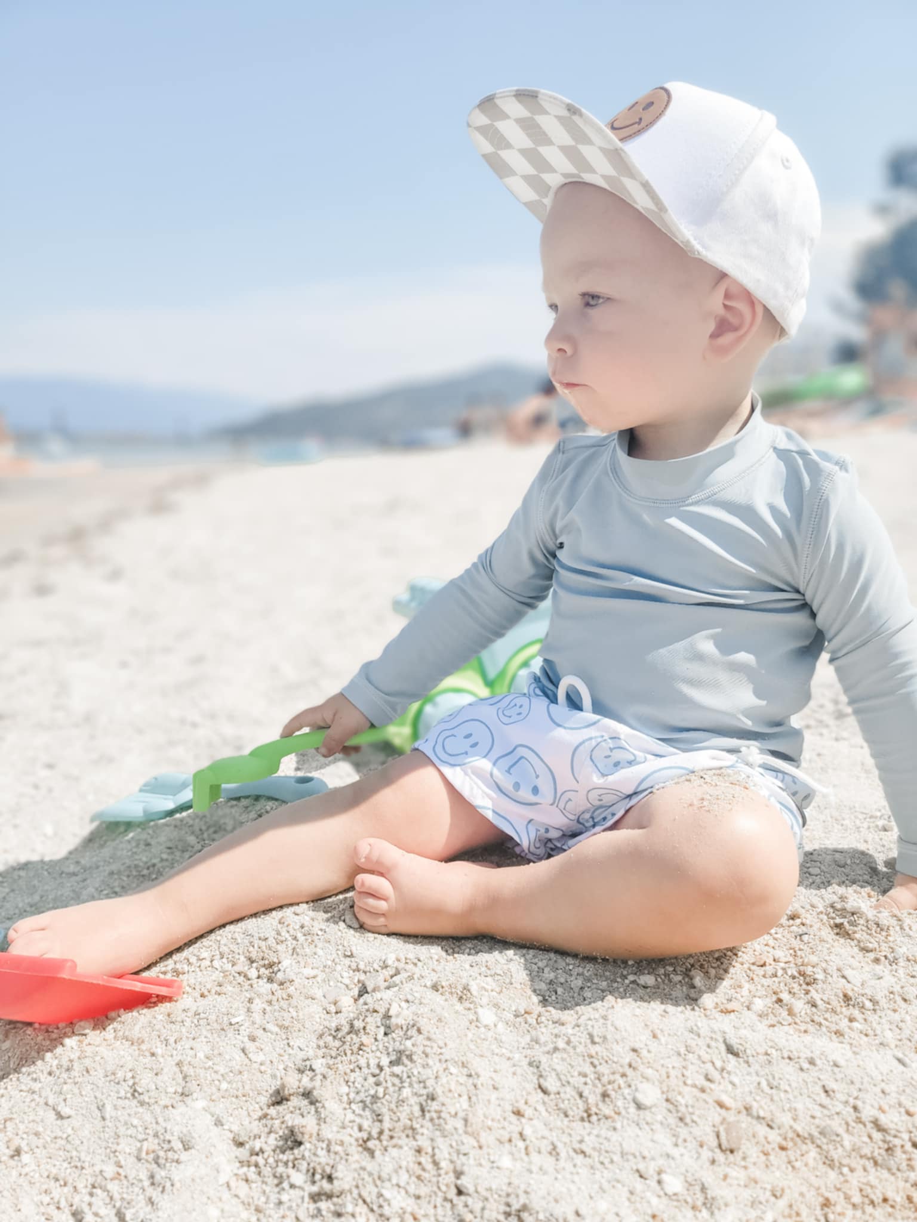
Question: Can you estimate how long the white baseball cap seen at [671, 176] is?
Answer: 208 mm end to end.

